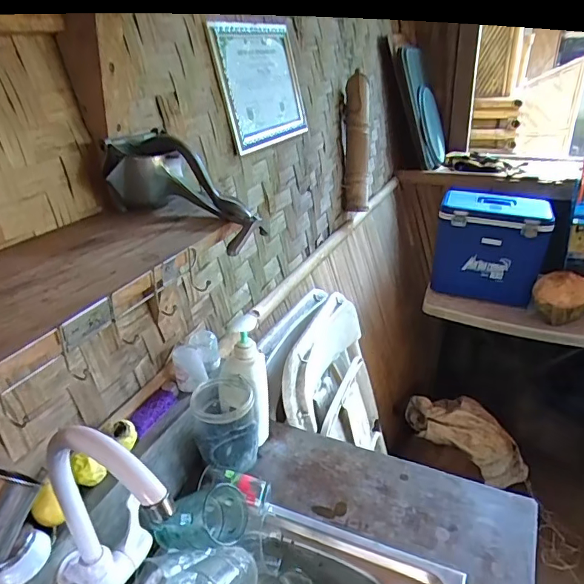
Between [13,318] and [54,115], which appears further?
[54,115]

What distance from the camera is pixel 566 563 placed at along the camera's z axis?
1.49m

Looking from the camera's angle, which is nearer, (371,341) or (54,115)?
(54,115)

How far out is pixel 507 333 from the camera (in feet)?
5.53

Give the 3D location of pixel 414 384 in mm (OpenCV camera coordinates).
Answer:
(481, 365, 1897)

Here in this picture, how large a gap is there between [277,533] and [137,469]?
38.1 cm

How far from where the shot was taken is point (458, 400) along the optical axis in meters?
1.87

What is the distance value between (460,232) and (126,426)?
53.65 inches

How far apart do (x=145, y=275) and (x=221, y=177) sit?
512 mm

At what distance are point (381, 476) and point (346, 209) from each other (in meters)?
0.96

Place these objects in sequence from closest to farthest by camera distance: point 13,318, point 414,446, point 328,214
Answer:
1. point 13,318
2. point 328,214
3. point 414,446

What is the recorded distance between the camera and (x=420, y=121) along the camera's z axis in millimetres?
2110

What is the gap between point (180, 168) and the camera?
0.70m

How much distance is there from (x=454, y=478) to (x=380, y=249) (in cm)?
112.3

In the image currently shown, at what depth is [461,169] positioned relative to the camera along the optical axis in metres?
2.02

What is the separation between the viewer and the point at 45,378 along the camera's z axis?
652 millimetres

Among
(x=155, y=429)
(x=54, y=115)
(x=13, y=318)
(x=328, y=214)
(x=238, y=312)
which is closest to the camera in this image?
(x=13, y=318)

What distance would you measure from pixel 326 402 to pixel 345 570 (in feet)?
1.70

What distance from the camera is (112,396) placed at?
0.75m

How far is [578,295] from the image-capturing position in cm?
154.0

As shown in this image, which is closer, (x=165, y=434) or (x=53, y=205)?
(x=53, y=205)

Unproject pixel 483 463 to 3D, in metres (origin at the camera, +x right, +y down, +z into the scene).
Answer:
(0.664, 0.596, 1.679)

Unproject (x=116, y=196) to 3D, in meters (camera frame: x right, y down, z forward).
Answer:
(-0.255, -0.139, 0.704)
